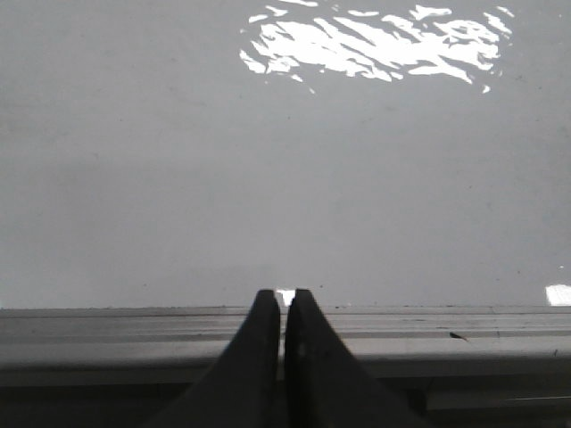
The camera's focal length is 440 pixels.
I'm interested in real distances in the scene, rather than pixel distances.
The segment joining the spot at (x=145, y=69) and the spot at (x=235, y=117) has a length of 39 millimetres.
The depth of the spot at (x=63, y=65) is 167 millimetres.
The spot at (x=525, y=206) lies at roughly 186 millimetres from the camera.
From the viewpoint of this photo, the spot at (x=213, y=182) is 170 millimetres away.
